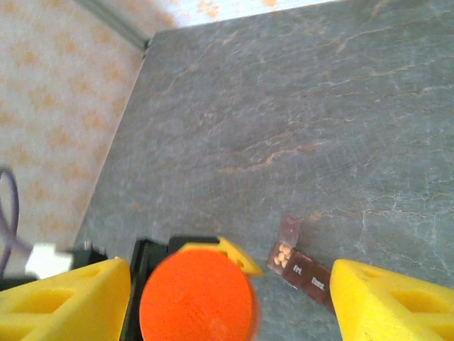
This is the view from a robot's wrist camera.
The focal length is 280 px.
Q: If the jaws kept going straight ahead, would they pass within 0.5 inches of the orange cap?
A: No.
